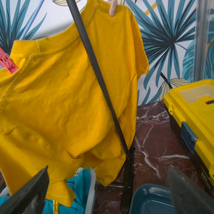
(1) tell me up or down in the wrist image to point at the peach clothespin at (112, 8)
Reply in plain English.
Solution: Move up in the image.
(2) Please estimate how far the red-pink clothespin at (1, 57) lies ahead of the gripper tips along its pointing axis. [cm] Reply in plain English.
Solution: 12.8 cm or so.
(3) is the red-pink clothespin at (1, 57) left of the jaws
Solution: yes
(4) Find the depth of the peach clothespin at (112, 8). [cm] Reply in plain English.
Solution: The camera is 30.0 cm from the peach clothespin at (112, 8).
